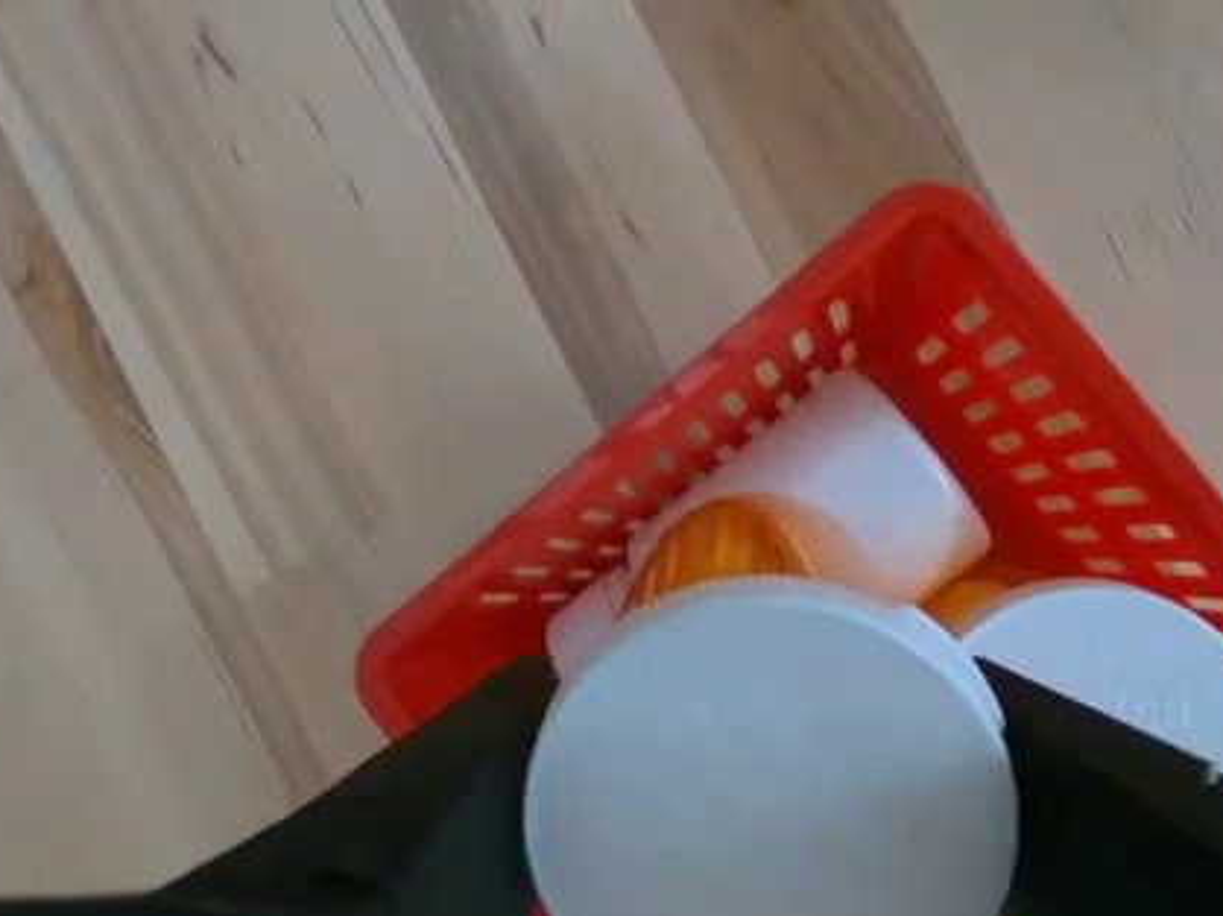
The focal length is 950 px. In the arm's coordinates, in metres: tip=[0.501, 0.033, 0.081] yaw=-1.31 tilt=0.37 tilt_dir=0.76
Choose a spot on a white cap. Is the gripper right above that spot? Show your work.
White cap: pixel (770, 803)
Going straight down, the gripper lands at: (764, 690)
Offset right in the picture ≈ 0.003 m
Offset up in the picture ≈ -0.003 m
Picture right, in the arm's axes = (cos(yaw), sin(yaw)) = (cos(-1.31), sin(-1.31)) = (0.258, -0.966)
Picture up, in the arm's axes = (-sin(yaw), cos(yaw)) = (0.966, 0.258)
Move = offset right × picture right + offset up × picture up = 0.003 × (0.258, -0.966) + (-0.003) × (0.966, 0.258) = (-0.002, -0.004) m
New position = tip + move = (0.501, 0.033) + (-0.002, -0.004) = (0.499, 0.029) m
Length of the move = √((-0.002)² + (-0.004)²) = 0.004 m
Lined up (within 0.02 m)? 0.004 < 0.02, so yes
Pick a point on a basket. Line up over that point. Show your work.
Basket: pixel (914, 305)
Going straight down, the gripper lands at: (764, 690)
Offset right in the picture ≈ 0.019 m
Offset up in the picture ≈ 0.052 m
Picture right, in the arm's axes = (cos(yaw), sin(yaw)) = (cos(-1.31), sin(-1.31)) = (0.258, -0.966)
Picture up, in the arm's axes = (-sin(yaw), cos(yaw)) = (0.966, 0.258)
Move = offset right × picture right + offset up × picture up = 0.019 × (0.258, -0.966) + 0.052 × (0.966, 0.258) = (0.055, -0.005) m
New position = tip + move = (0.501, 0.033) + (0.055, -0.005) = (0.556, 0.028) m
Length of the move = √(0.055² + (-0.005)²) = 0.055 m
Lined up already (within 0.02 m)? 0.055 ≥ 0.02, so no
